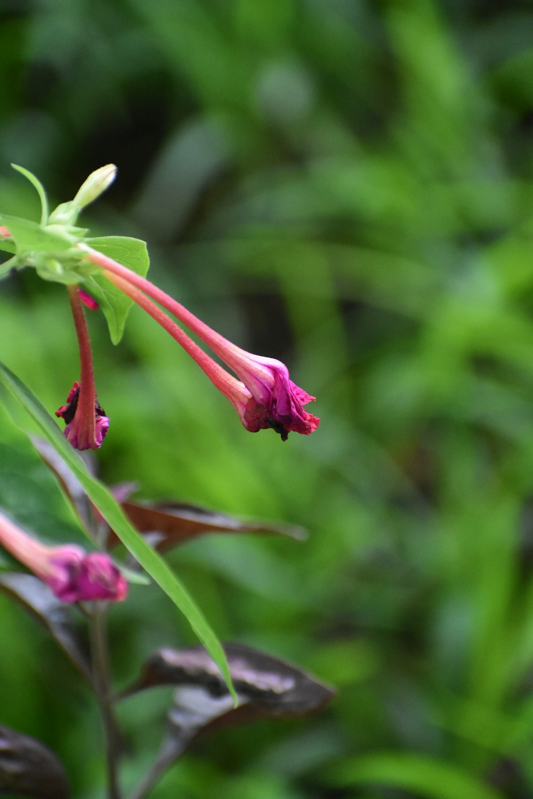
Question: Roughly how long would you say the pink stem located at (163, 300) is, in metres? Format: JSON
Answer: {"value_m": 0.028}

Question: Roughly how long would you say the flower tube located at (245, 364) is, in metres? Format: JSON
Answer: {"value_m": 0.045}

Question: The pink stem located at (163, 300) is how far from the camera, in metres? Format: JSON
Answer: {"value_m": 0.180}

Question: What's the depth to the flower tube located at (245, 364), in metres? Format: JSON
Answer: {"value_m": 0.189}

